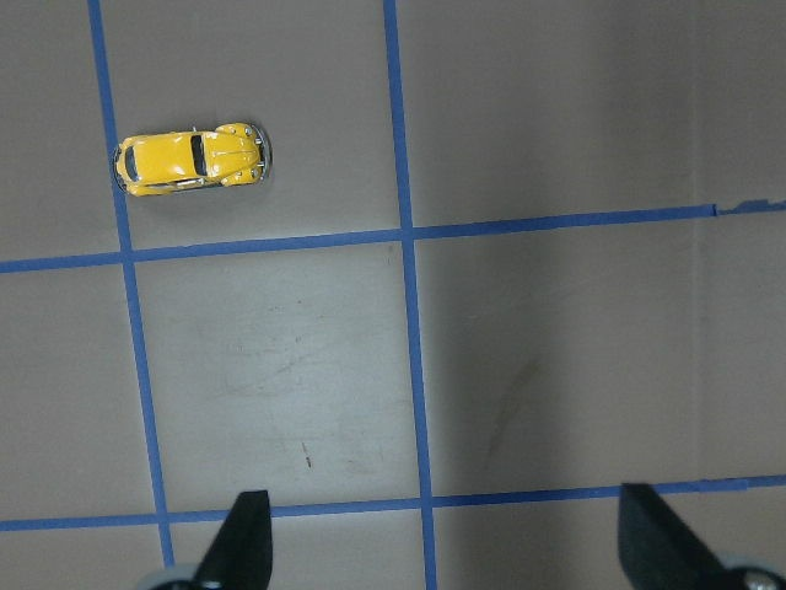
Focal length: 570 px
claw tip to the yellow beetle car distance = 36 centimetres
